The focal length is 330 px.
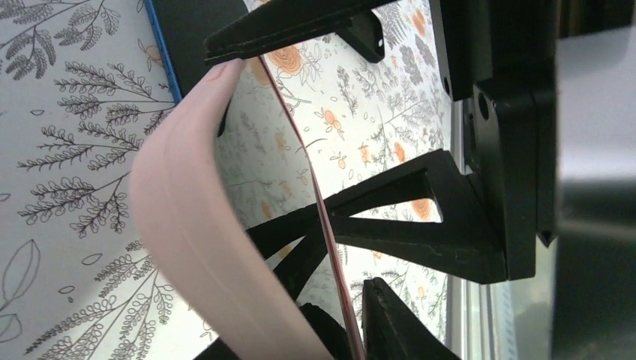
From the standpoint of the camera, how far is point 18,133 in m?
0.126

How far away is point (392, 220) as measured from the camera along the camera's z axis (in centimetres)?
13.0

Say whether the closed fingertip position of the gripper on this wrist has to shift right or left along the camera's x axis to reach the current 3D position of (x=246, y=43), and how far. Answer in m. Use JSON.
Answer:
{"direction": "left", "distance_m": 0.023}

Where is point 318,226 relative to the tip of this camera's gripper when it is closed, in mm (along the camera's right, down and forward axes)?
(-2, -15, 39)

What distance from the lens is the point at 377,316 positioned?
71mm

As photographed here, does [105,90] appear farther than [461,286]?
No

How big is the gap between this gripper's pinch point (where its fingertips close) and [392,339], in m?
0.038

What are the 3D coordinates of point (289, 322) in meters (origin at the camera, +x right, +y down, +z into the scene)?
(-0.005, 0.025, 0.056)

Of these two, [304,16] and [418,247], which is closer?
[304,16]

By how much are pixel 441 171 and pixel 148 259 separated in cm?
13.7

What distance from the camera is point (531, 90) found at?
0.081 m

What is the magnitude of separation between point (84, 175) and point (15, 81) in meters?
0.045

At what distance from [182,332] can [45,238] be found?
2.62 inches

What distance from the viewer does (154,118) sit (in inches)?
6.58

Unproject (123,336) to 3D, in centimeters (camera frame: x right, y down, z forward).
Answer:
(-7.8, 6.3, 12.8)

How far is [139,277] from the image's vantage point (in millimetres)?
139

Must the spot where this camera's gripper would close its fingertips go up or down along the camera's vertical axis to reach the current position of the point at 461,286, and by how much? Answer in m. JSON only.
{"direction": "down", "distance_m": 0.080}

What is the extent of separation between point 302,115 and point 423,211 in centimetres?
17.4

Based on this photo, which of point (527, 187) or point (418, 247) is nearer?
point (527, 187)

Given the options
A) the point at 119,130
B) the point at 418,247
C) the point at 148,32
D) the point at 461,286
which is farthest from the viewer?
the point at 461,286

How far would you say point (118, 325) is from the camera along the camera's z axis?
12.8 cm

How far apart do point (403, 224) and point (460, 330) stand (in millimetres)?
250

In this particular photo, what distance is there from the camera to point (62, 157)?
0.438ft

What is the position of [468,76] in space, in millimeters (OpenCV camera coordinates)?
(55, -38, 118)

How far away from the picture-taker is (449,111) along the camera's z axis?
51.5 centimetres

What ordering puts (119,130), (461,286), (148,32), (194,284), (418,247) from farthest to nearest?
(461,286), (148,32), (119,130), (418,247), (194,284)

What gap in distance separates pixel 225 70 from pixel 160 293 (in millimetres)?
106
